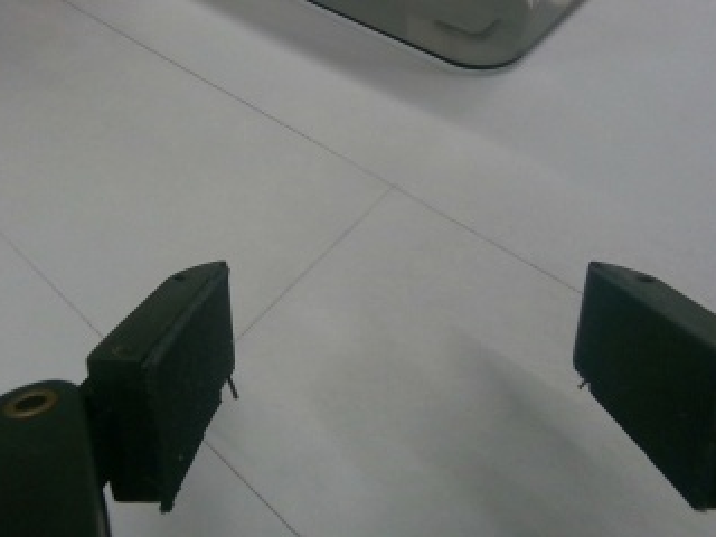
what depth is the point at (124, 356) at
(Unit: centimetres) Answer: Somewhere near 6.4 cm.
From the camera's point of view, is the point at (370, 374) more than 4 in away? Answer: yes
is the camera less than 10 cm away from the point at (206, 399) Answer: yes
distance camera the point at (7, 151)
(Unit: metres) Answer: It's about 0.183 m away.
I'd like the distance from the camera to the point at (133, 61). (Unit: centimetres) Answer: Its depth is about 20.7 cm.
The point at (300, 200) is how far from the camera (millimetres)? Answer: Looks like 161 mm.
